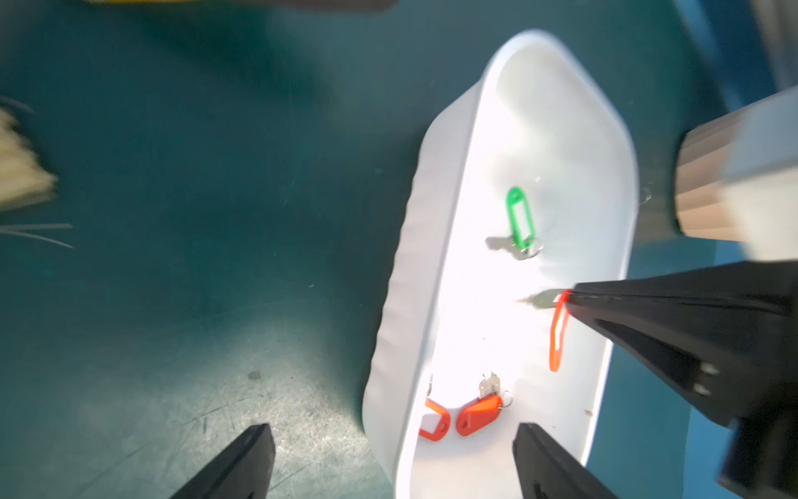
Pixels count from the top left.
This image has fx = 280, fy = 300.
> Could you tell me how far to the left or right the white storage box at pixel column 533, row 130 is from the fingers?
8.7 cm to the right
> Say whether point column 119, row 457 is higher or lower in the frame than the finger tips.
lower
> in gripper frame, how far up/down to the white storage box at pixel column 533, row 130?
7.9 cm up
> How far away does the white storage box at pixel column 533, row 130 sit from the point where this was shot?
17.4 cm
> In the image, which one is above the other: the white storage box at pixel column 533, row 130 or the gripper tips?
the white storage box at pixel column 533, row 130
